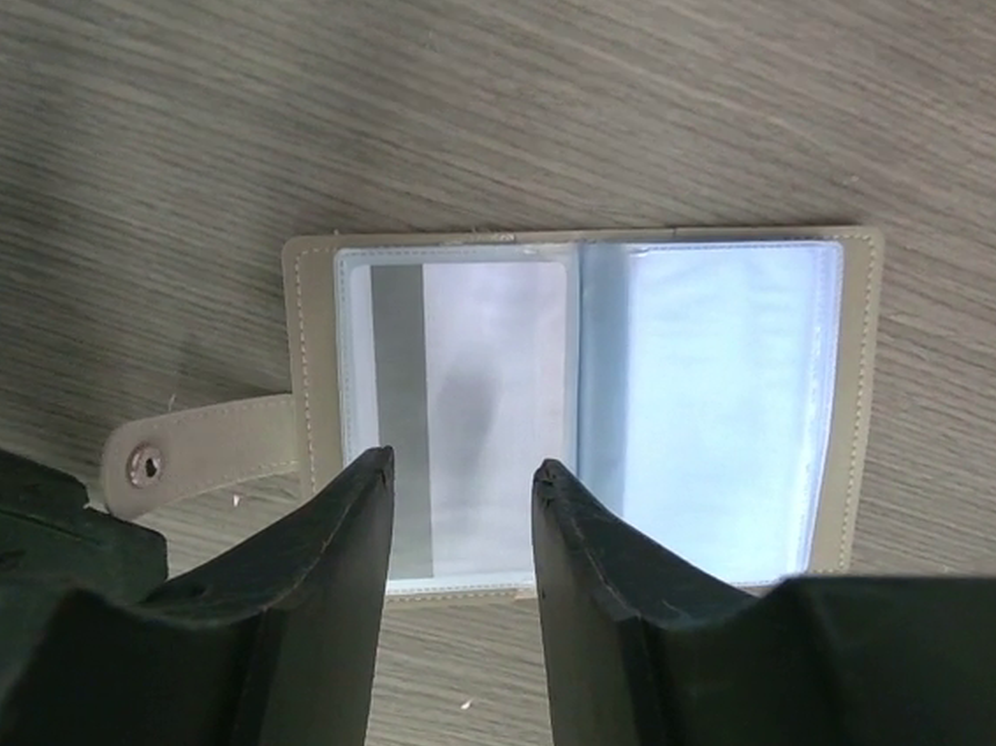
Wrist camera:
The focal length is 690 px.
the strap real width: 0.8 inches
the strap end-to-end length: 1.9 inches
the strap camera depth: 6.4 inches
